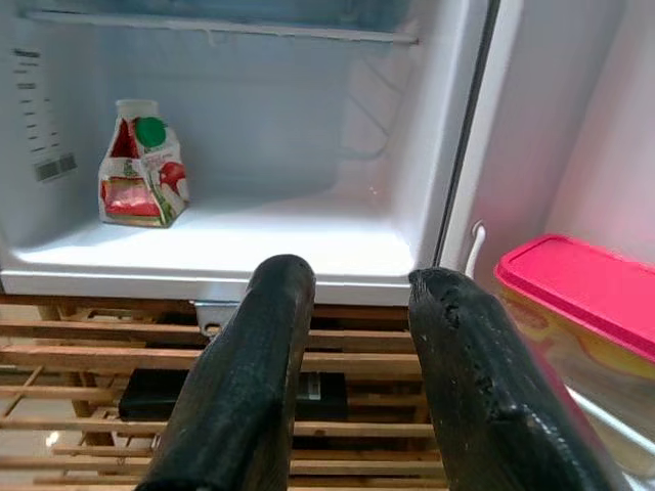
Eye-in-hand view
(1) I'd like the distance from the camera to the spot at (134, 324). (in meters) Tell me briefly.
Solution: The camera is separated from the spot at (134, 324) by 0.390 meters.
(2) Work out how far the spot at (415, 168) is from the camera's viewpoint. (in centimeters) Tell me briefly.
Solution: From the viewpoint of this photo, the spot at (415, 168) is 40.0 centimeters away.
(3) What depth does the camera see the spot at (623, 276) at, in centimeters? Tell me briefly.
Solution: The spot at (623, 276) lies at roughly 21.3 centimeters from the camera.
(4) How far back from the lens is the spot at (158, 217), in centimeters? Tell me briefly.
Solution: Along the camera's viewing axis, the spot at (158, 217) is 44.0 centimeters out.
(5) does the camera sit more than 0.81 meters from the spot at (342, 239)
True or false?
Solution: False
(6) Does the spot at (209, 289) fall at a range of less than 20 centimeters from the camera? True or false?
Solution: False
